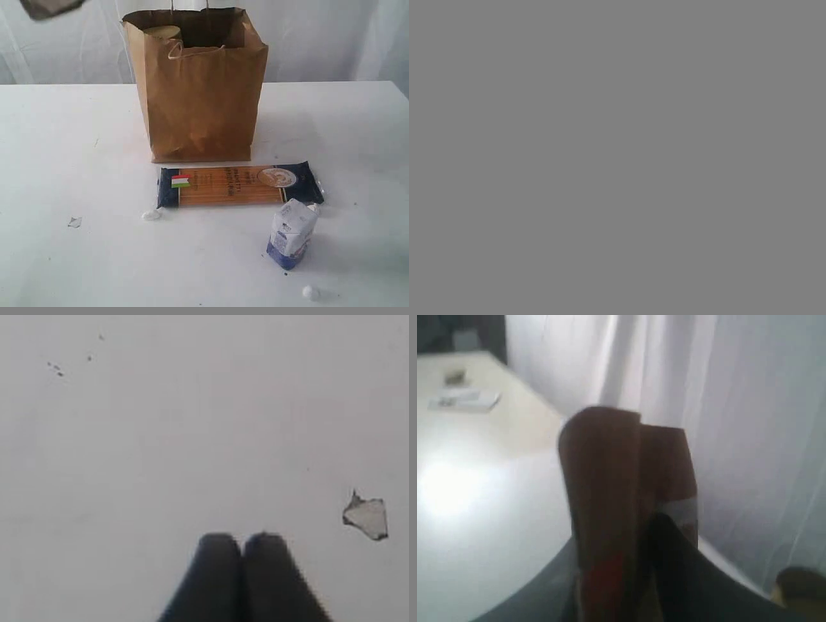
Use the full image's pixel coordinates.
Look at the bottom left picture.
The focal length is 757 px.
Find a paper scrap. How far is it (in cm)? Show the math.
Position in the image: (365, 514)
Endpoints: (348, 504), (386, 524)
Span in pixels = √((386 - 348)² + (524 - 504)²) = 43 px
True span ≈ 1.7 cm
Distance = focal length · true span / span in pixels = 757 · 1.7 / 43 = 29.9 cm
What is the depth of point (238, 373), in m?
0.34
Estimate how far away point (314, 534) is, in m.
0.29
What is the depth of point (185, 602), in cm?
9.3
